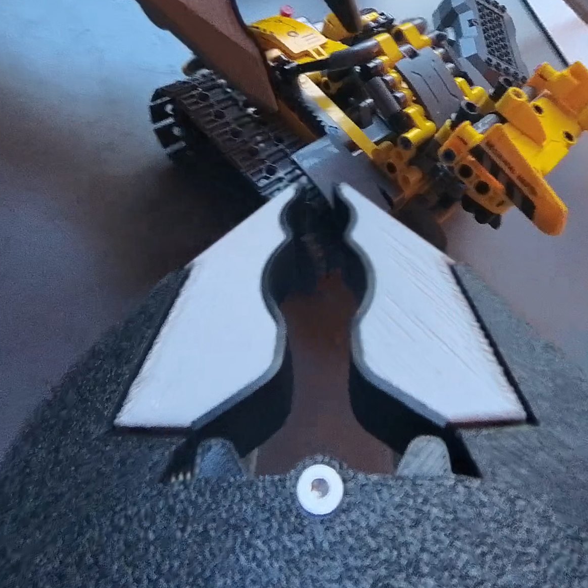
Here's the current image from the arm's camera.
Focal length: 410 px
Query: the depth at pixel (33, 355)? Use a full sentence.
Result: The depth of pixel (33, 355) is 7.1in.
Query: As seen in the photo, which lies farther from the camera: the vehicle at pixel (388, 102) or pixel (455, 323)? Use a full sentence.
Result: Between pixel (455, 323) and the vehicle at pixel (388, 102), the one that lies farther from the camera is the vehicle at pixel (388, 102).
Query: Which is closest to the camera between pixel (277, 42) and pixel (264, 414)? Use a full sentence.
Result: Of the two, pixel (277, 42) and pixel (264, 414), the one nearest the camera is pixel (264, 414).
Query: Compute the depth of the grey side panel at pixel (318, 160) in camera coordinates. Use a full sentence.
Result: The estimated depth of the grey side panel at pixel (318, 160) from the camera is 6.0in.
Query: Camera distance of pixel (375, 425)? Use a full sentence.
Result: Along the camera's viewing axis, pixel (375, 425) is 3.0in out.
